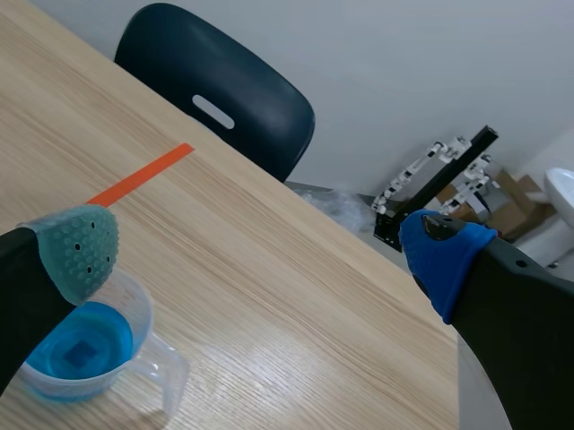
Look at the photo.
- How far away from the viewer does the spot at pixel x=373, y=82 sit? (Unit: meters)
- 1.386 meters
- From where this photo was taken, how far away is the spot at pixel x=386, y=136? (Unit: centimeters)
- 164.1 centimeters
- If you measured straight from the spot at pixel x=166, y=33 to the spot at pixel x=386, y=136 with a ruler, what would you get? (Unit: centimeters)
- 118.1 centimeters
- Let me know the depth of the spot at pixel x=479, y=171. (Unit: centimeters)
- 166.4 centimeters
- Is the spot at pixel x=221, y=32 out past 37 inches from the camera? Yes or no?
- No
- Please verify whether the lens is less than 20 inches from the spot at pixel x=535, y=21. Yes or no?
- No
